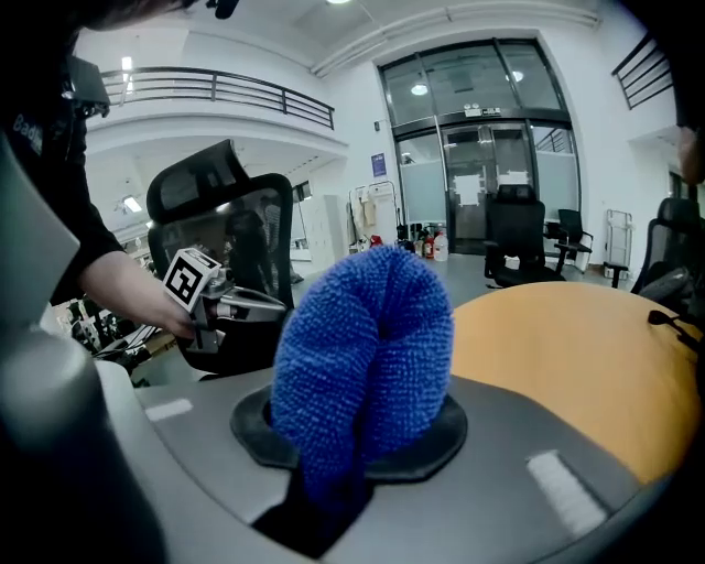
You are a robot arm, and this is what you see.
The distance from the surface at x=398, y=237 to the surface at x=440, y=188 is 1.24 metres.
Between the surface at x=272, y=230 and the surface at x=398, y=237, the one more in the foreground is the surface at x=272, y=230.
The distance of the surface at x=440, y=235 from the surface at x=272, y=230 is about 3.00 metres.
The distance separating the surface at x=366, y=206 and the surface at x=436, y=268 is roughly 1.76 metres.
